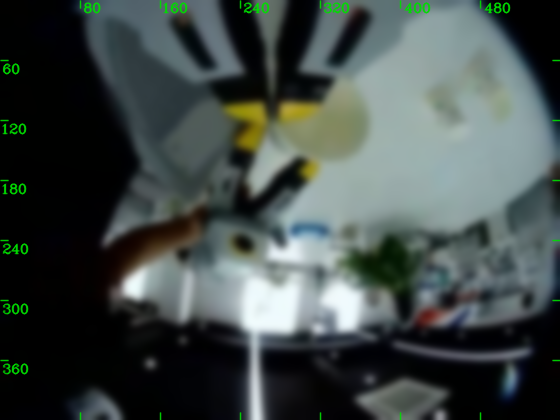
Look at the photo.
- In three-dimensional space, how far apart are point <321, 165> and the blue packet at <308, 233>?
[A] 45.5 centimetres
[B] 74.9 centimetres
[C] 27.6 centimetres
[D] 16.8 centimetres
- A
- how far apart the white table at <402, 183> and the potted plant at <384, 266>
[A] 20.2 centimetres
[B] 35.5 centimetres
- B
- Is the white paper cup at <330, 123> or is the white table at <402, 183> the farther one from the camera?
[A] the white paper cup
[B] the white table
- B
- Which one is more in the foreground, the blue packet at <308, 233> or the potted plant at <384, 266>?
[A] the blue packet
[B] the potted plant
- B
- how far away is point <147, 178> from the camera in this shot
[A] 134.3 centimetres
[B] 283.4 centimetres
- A
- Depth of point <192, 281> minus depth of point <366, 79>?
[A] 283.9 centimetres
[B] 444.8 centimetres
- B
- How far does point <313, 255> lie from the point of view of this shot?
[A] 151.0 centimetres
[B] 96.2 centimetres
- A
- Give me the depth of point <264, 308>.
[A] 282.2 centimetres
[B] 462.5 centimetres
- A
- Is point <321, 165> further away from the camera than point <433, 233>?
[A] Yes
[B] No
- B
